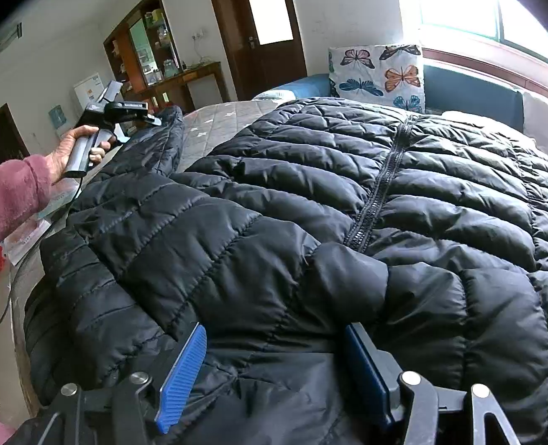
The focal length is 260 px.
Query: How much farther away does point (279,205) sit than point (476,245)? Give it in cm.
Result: 5.4
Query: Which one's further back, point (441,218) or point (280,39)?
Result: point (280,39)
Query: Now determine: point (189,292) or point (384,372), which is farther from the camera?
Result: point (189,292)
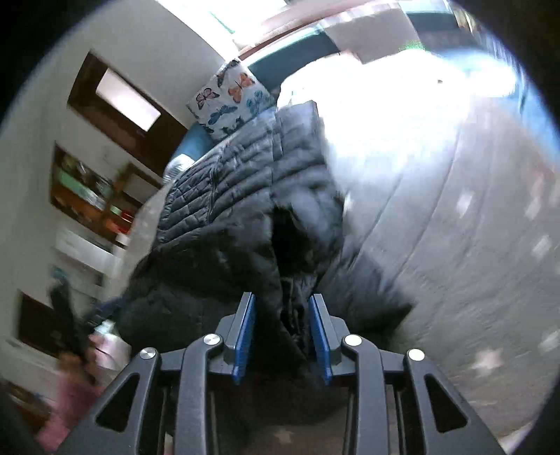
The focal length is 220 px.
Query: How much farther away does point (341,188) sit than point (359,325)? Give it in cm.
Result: 9.4
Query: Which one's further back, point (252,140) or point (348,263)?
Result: point (252,140)
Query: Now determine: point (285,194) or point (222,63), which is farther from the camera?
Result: point (222,63)
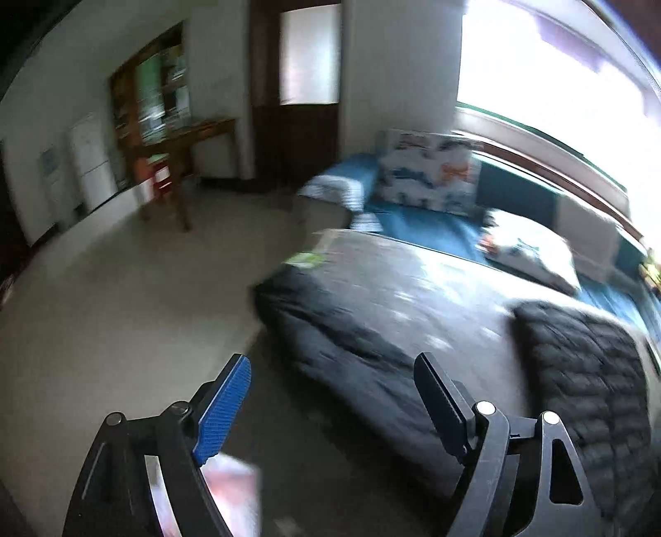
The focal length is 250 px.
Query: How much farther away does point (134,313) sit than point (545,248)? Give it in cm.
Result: 25.8
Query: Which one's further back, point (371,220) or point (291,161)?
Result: point (291,161)
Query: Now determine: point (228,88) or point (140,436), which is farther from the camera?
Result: point (228,88)
